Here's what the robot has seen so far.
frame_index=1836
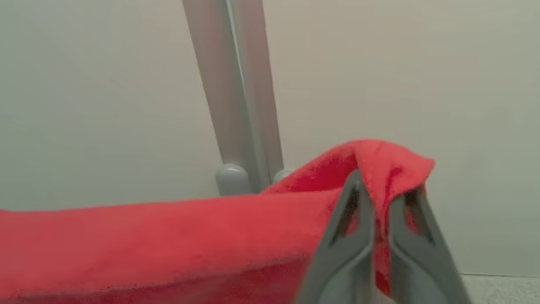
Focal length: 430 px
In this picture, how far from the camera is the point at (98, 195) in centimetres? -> 61.2
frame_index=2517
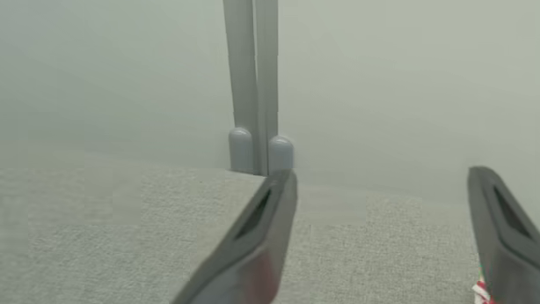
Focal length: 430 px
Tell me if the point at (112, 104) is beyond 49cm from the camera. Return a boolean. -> True
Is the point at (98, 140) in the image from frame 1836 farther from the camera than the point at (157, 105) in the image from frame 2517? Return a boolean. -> False
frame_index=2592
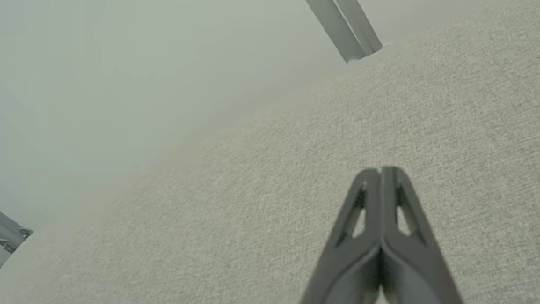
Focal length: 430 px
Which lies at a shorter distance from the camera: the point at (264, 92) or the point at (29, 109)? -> point at (264, 92)
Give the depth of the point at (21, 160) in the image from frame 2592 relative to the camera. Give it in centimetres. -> 111.9
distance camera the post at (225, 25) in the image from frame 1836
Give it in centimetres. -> 43.8
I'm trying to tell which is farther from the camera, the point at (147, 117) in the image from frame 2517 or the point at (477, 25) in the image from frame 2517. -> point at (147, 117) in the image from frame 2517
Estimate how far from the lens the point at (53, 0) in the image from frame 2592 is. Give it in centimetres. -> 82.9
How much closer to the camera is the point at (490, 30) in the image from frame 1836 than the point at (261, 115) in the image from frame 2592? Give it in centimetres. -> 11.3
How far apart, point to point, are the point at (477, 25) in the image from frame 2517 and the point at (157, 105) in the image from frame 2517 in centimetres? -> 52.1
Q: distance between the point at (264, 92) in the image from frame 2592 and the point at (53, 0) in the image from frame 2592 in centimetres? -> 38.9
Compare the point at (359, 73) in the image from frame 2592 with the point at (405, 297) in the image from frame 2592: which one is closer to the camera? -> point at (405, 297) in the image from frame 2592
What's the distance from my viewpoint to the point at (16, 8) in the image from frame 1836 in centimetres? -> 49.0
